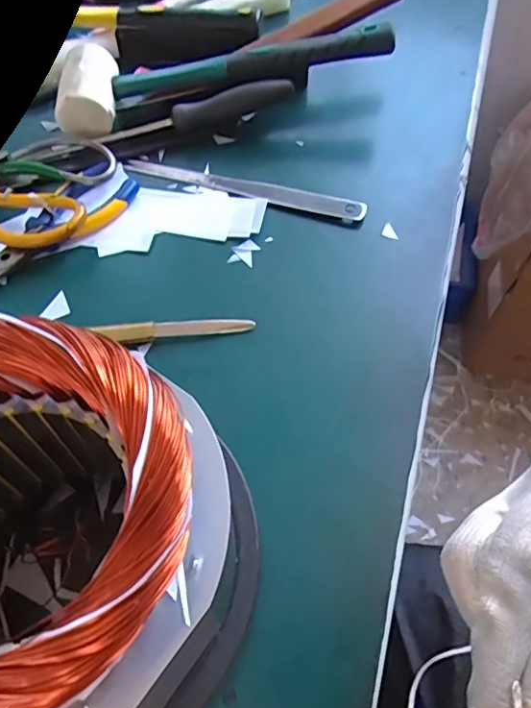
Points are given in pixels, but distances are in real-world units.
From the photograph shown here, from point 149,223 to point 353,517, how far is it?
264 millimetres

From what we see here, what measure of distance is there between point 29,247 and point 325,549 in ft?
0.958

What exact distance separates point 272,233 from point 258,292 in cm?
5.5

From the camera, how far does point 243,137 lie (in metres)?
0.469

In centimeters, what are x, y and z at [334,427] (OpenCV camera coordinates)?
(4.3, 4.6, 33.4)

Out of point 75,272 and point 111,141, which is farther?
point 111,141

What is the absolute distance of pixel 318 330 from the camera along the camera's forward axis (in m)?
0.374

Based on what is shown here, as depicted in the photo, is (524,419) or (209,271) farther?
(524,419)

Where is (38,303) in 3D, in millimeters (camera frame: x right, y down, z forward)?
(-164, -37, 388)

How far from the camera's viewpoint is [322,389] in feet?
1.149

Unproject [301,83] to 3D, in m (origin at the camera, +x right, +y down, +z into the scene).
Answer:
(0.034, -0.255, 0.507)

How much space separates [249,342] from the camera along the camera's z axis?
360 mm

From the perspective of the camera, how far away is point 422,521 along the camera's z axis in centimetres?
104.5

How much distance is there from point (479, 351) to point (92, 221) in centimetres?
98.6

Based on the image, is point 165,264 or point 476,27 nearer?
point 165,264

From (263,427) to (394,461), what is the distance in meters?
0.081

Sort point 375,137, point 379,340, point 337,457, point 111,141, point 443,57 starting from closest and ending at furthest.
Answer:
point 337,457 < point 379,340 < point 111,141 < point 375,137 < point 443,57

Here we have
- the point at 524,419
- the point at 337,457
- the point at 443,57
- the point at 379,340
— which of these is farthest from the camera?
the point at 524,419

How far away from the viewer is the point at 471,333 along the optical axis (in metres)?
1.200

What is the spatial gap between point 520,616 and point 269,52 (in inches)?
17.38

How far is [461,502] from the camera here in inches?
41.50

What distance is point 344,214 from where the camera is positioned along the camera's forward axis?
0.418 meters

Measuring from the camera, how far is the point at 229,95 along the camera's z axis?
444 mm
